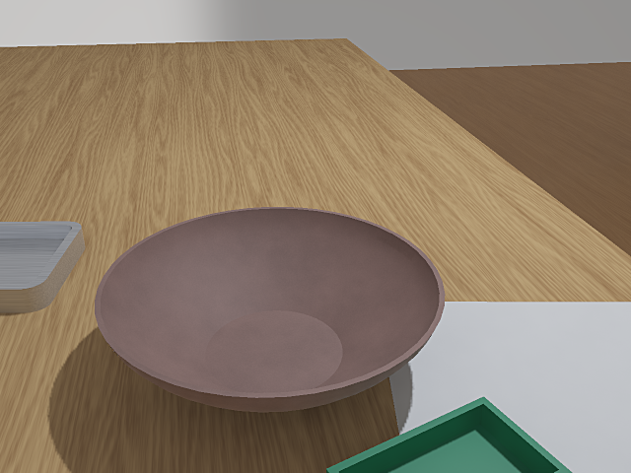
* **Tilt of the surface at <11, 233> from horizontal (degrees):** 90°
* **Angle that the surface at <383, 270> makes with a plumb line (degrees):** 43°
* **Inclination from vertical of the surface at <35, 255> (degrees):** 90°
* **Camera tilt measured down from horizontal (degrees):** 28°
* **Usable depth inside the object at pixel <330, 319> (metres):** 0.055 meters
